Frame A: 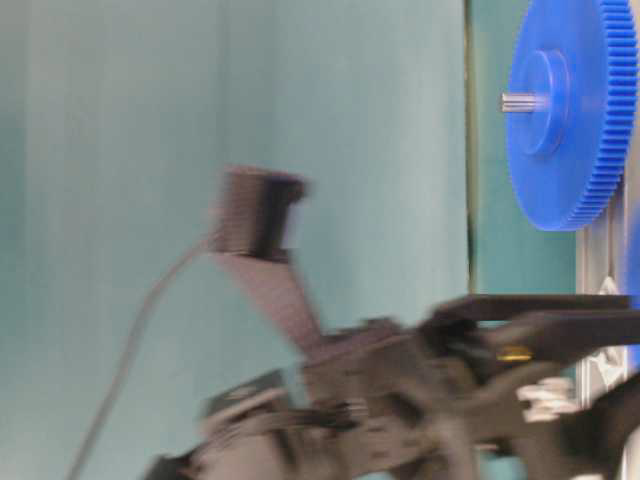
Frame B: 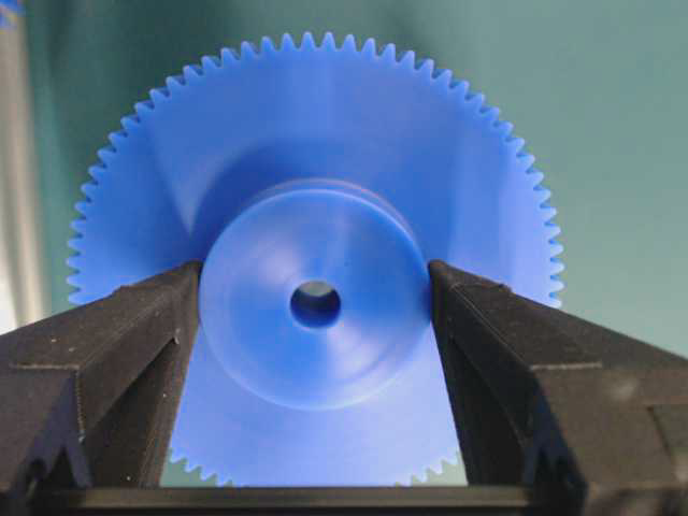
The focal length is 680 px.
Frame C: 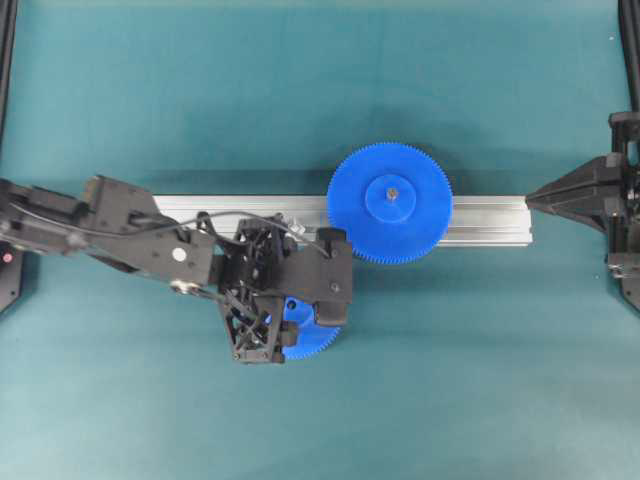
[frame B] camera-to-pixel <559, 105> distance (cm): 22.5
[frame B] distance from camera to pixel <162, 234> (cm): 17.1
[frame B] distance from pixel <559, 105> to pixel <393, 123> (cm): 8.4
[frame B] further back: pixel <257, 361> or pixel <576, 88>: pixel <576, 88>
